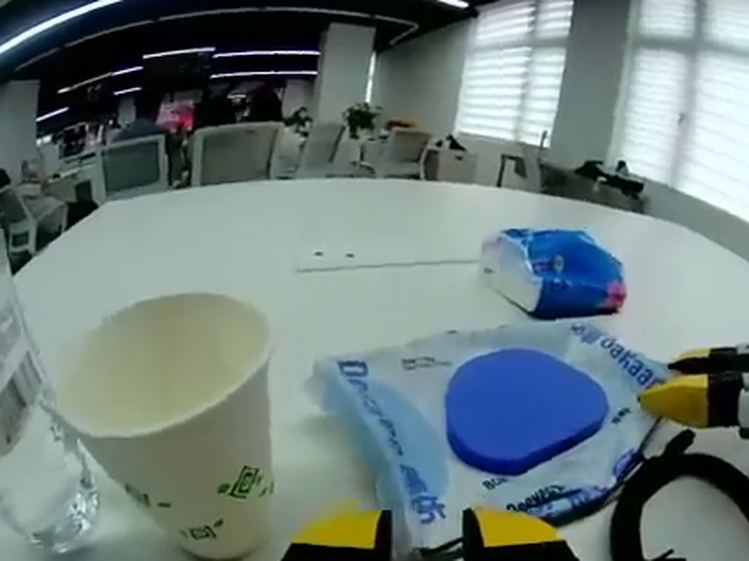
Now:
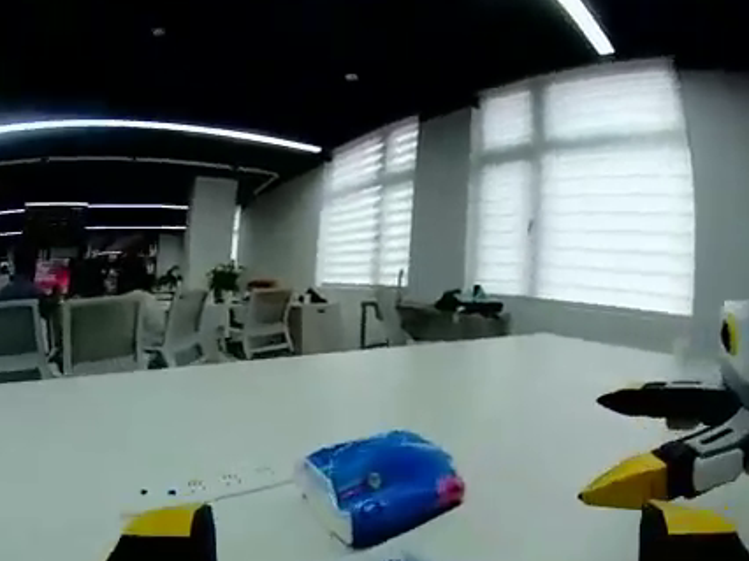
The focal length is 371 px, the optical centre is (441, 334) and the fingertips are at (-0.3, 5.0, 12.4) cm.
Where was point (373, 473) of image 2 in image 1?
[559, 257]
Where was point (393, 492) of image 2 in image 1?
[573, 278]
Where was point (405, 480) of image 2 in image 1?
[582, 272]
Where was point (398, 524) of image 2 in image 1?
[571, 309]
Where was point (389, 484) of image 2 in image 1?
[569, 271]
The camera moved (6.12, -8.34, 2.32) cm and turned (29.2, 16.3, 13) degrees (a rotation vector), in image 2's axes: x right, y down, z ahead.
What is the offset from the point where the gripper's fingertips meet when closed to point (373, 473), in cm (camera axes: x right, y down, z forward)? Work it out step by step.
Match in image 1: (559, 257)
Lens distortion: too large to triangulate
Depth ≈ 33.1 cm
Right of the camera ≈ -6.4 cm
Down from the camera ≈ 13.3 cm
Offset = (right, down, depth) - fingertips = (-6.4, 13.3, 33.1) - (-0.3, 5.0, 12.4) = (-6.1, 8.3, 20.7) cm
Is that point where the fingertips would close? no
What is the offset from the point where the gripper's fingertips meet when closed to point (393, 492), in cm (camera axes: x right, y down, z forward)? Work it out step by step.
Match in image 1: (573, 278)
Lens distortion: too large to triangulate
Depth ≈ 32.1 cm
Right of the camera ≈ -4.4 cm
Down from the camera ≈ 14.7 cm
Offset = (right, down, depth) - fingertips = (-4.4, 14.7, 32.1) - (-0.3, 5.0, 12.4) = (-4.1, 9.7, 19.7) cm
Is that point where the fingertips would close? no
